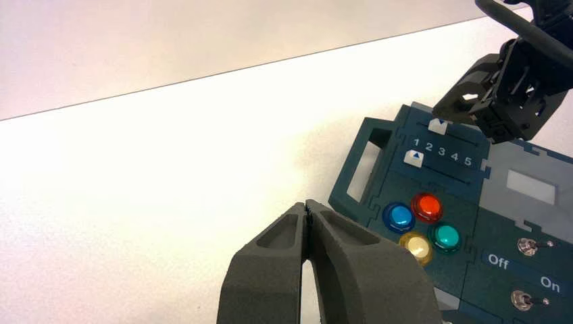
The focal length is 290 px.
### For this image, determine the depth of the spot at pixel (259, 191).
41 centimetres

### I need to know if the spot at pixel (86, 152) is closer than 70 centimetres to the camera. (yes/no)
Yes

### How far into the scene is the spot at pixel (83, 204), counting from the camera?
40 centimetres

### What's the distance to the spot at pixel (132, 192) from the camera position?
41 centimetres

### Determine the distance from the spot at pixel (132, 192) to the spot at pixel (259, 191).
18 centimetres

